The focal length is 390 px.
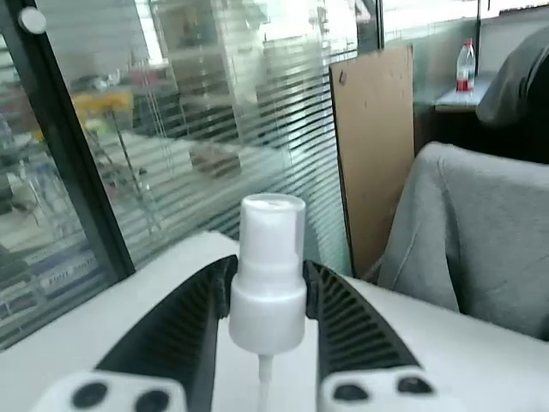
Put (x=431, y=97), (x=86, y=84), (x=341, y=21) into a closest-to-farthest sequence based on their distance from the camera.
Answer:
(x=86, y=84) < (x=341, y=21) < (x=431, y=97)

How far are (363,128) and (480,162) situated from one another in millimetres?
637

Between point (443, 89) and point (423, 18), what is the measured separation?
275 mm

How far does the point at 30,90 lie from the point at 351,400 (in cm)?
60.1

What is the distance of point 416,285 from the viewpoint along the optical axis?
520mm

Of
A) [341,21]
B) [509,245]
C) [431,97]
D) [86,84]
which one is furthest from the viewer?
[431,97]

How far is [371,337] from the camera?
0.301 feet

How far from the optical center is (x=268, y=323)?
120 mm

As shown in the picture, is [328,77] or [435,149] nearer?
[435,149]

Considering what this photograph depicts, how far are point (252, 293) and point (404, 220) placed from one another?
0.414m

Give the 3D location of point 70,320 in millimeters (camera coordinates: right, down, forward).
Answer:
(-325, 175, 595)

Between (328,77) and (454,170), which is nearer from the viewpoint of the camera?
(454,170)

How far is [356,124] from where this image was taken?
995 millimetres

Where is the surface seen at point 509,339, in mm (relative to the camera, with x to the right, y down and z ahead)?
(254, 149, 433)

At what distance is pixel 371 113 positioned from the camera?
40.93 inches

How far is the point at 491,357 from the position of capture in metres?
0.418

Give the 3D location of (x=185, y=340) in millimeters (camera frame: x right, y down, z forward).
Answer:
(-23, 31, 90)

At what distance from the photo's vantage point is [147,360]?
0.268 feet

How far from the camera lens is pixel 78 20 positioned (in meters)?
0.541

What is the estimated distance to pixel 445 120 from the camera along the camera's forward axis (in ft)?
4.551

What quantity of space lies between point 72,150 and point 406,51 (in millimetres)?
921

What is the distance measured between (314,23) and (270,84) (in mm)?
190

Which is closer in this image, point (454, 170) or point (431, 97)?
point (454, 170)
